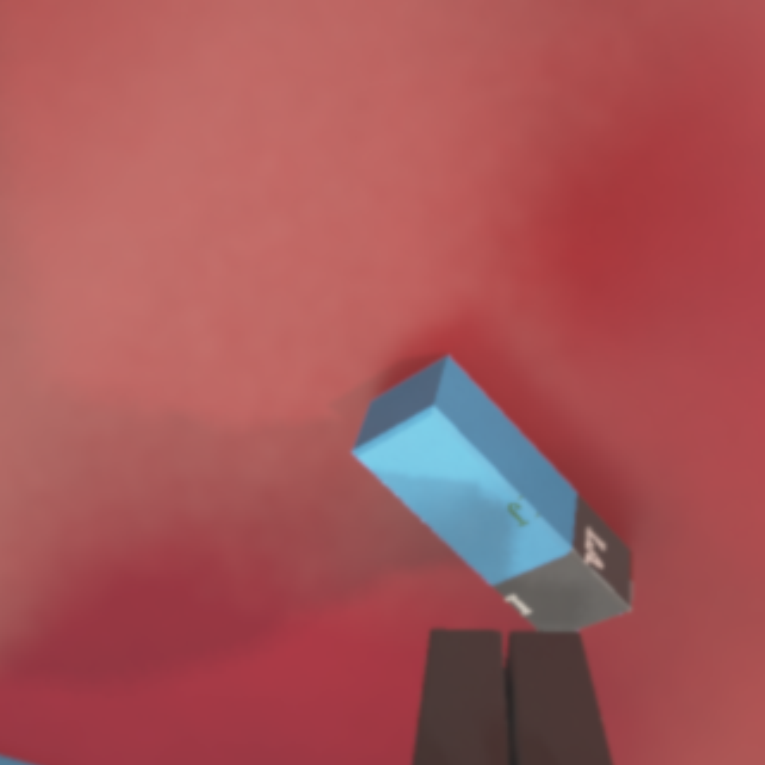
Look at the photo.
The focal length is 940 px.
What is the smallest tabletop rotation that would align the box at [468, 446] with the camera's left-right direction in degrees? around 47°
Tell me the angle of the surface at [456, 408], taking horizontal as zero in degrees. around 89°
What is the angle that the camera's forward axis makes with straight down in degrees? around 40°
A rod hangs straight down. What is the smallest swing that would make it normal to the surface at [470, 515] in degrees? around 0°
